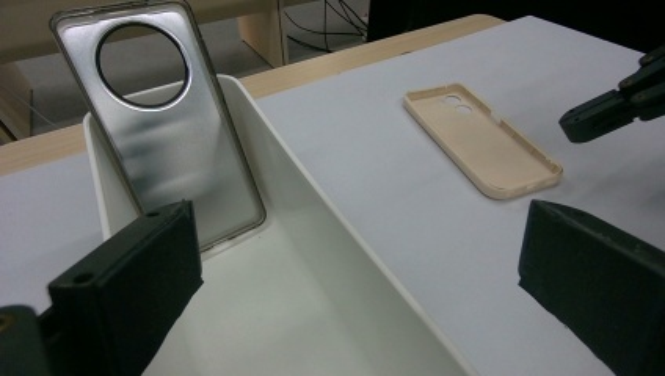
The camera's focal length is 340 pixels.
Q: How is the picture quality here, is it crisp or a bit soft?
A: The image is a little soft and grainy, though the main objects are still easy to make out.
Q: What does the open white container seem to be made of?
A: Smooth white plastic
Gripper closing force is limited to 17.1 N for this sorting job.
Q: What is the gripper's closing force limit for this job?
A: The closing force is limited to 17.1 N.
Q: Which object, the white bin at <330, 267> or the silver-grey phone case at <179, 157>, has more distance to the camera?
A: The silver-grey phone case
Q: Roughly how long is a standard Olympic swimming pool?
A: 50 metres
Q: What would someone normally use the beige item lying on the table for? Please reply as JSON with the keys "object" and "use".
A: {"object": "phone case", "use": "protecting a mobile phone from knocks and scratches"}
